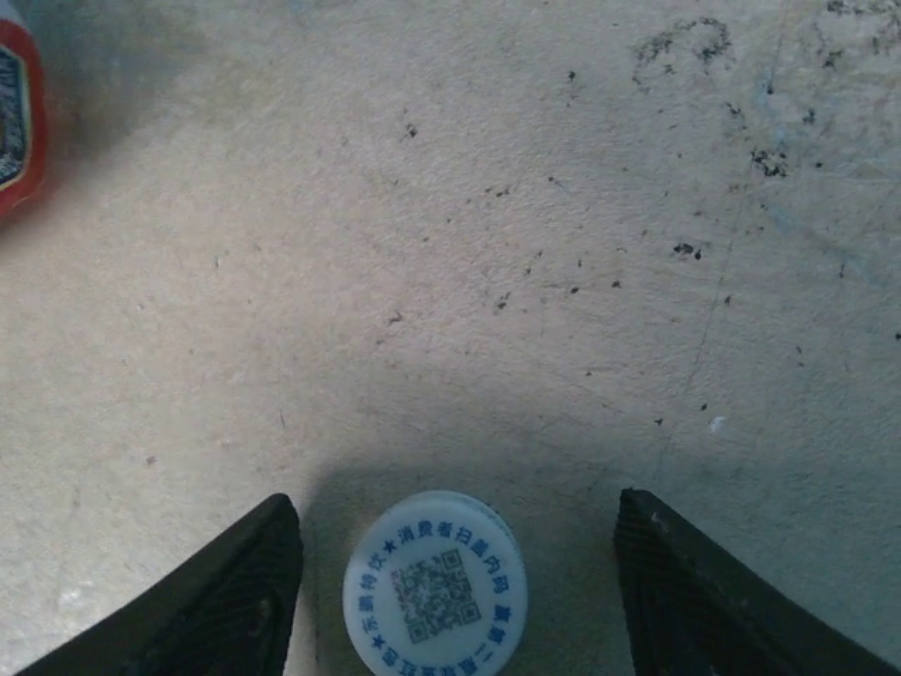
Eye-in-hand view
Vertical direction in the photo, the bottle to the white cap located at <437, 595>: down.
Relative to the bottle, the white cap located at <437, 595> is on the right in the image.
